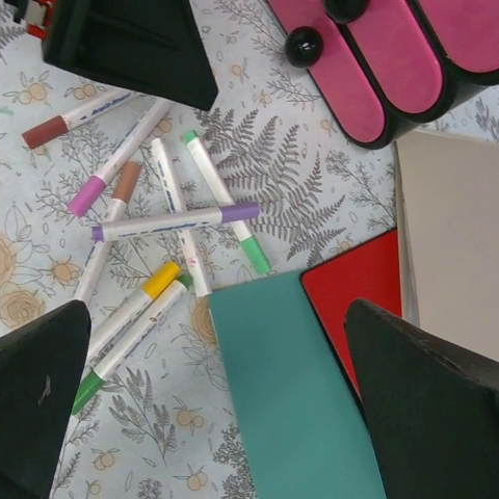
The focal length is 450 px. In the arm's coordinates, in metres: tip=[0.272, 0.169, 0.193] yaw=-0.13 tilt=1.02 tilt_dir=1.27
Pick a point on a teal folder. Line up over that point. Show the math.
Teal folder: at (298, 418)
Going straight down, the gripper lands at: (153, 311)
Gap right in the image ~ 0.114 m
Gap up in the image ~ -0.082 m
Image right, in the arm's axes = (cos(yaw), sin(yaw)) = (cos(-0.13), sin(-0.13)) = (0.992, -0.130)
Image up, in the arm's axes = (-sin(yaw), cos(yaw)) = (0.130, 0.992)
Move = gap right * image right + gap up * image up = 0.114 * (0.992, -0.130) + (-0.082) * (0.130, 0.992) = (0.102, -0.096) m
Goal = tip + move = (0.272, 0.169) + (0.102, -0.096) = (0.374, 0.073) m
Distance to move = sqrt(0.102**2 + (-0.096)**2) = 0.140 m
Lined up before moving (within 0.02 m)? 0.140 >= 0.02, so no
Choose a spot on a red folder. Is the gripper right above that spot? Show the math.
Red folder: at (353, 276)
Going straight down, the gripper lands at: (153, 311)
Gap right in the image ~ 0.163 m
Gap up in the image ~ 0.028 m
Image right, in the arm's axes = (cos(yaw), sin(yaw)) = (cos(-0.13), sin(-0.13)) = (0.992, -0.130)
Image up, in the arm's axes = (-sin(yaw), cos(yaw)) = (0.130, 0.992)
Move = gap right * image right + gap up * image up = 0.163 * (0.992, -0.130) + 0.028 * (0.130, 0.992) = (0.165, 0.007) m
Goal = tip + move = (0.272, 0.169) + (0.165, 0.007) = (0.437, 0.176) m
Distance to move = sqrt(0.165**2 + 0.007**2) = 0.165 m
Lined up (within 0.02 m)? 0.165 >= 0.02, so no
